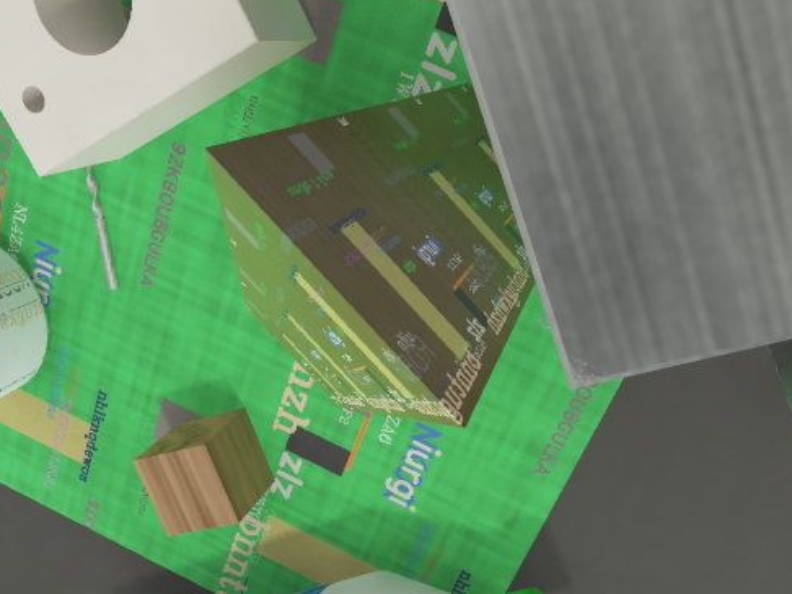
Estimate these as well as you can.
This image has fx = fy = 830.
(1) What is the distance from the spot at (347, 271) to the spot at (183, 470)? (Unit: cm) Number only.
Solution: 20.1
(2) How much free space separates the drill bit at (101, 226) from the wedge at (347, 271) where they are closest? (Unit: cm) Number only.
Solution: 5.1
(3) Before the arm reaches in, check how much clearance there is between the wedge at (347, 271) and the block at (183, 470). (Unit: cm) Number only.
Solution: 3.0
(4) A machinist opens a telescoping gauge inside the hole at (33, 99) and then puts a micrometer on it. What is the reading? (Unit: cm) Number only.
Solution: 0.8
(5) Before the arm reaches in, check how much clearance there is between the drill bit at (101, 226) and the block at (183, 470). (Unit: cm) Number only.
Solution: 5.7
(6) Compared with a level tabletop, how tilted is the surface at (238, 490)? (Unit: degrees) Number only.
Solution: 90
